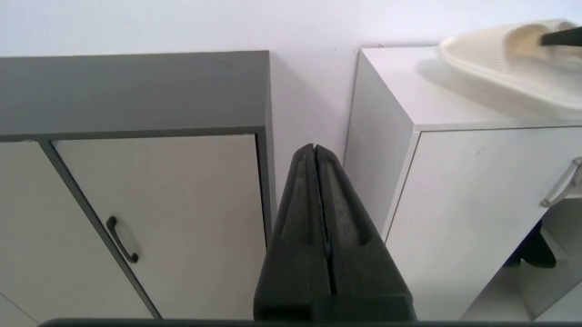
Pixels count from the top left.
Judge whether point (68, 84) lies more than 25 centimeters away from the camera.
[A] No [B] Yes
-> [B]
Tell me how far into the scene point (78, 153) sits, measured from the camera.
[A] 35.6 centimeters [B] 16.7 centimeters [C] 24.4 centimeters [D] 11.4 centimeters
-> [A]
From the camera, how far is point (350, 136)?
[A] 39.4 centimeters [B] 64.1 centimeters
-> [B]
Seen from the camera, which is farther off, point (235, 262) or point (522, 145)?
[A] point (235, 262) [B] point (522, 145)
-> [A]
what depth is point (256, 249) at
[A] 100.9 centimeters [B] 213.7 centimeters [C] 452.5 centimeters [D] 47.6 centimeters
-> [D]
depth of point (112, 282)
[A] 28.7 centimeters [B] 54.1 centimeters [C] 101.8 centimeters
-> [B]
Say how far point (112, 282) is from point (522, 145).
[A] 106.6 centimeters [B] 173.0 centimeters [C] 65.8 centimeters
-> [C]
